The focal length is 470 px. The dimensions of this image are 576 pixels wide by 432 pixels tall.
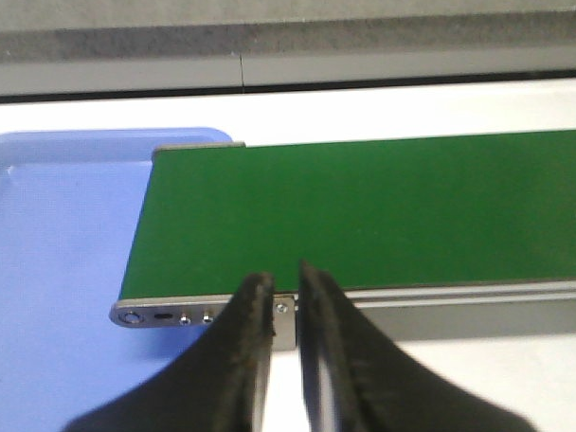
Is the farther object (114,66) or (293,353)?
(114,66)

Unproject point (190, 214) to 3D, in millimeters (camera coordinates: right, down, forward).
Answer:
(-72, -1, 346)

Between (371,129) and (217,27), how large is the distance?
0.663ft

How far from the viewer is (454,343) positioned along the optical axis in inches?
14.03

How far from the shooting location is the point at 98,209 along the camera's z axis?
439mm

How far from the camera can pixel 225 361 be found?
0.072 m

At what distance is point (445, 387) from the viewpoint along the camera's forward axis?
65mm

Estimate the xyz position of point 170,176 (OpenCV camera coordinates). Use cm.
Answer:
(-9.5, -3.2, 37.3)

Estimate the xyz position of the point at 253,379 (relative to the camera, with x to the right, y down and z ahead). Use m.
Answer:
(-0.006, 0.029, 0.085)

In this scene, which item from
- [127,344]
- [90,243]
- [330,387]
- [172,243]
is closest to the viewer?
[330,387]

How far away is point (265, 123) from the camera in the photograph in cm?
52.9

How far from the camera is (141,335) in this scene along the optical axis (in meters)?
0.355

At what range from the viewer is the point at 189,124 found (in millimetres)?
530

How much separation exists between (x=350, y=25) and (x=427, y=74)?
0.124 metres

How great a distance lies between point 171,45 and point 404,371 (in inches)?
20.33

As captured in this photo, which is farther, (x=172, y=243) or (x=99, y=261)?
(x=99, y=261)

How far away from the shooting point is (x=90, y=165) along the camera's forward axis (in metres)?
0.480

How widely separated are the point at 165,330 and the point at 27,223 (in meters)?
0.182

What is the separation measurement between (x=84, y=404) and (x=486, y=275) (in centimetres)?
27.9

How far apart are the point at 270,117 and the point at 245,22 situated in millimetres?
105

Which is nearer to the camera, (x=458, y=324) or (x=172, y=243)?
(x=172, y=243)

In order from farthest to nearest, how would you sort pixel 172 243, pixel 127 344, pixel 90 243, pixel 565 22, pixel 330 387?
pixel 565 22 > pixel 90 243 > pixel 127 344 > pixel 172 243 > pixel 330 387

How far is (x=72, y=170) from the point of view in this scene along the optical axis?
0.476 metres
